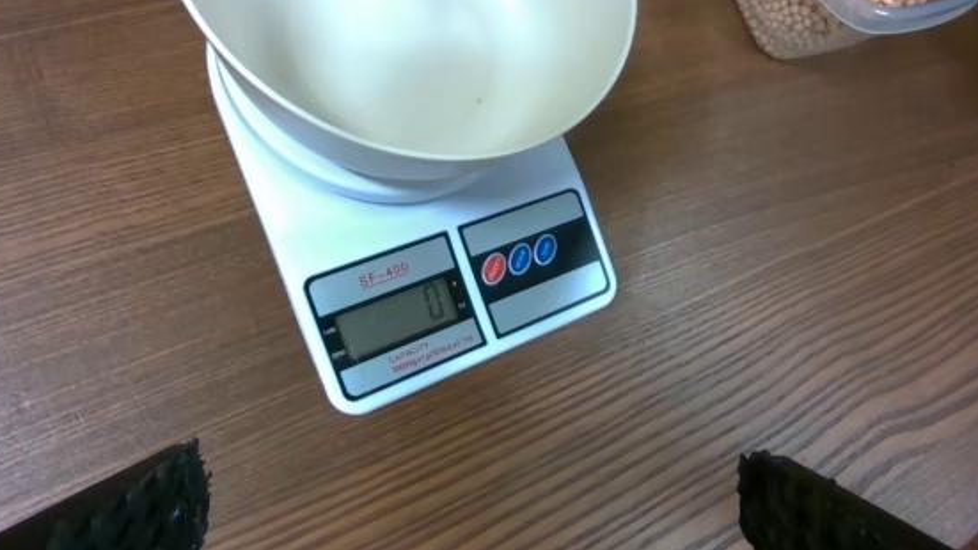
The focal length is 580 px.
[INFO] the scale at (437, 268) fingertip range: 17.1 cm.
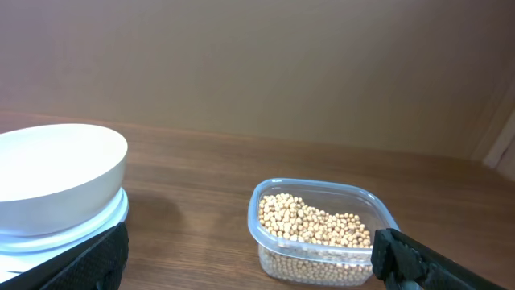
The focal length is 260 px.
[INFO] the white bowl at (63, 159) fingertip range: 36.9 cm.
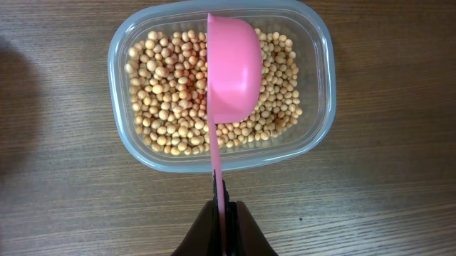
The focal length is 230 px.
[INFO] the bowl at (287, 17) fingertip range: 14.7 cm.
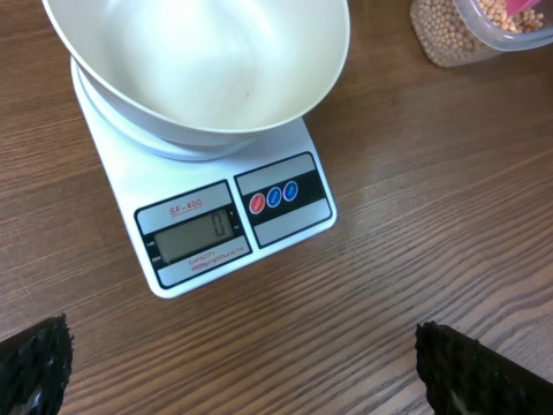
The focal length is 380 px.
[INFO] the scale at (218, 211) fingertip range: 16.9 cm.
